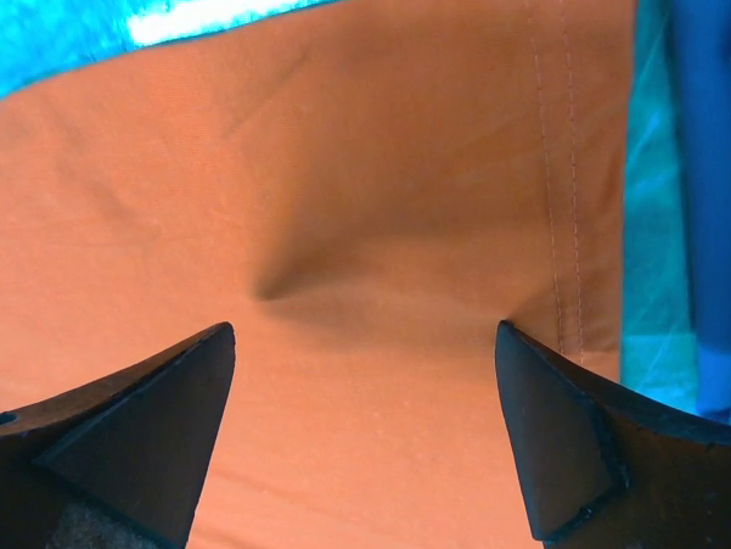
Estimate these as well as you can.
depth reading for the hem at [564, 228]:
122 mm
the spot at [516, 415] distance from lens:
122 mm
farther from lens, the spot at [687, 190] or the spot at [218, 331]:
the spot at [218, 331]
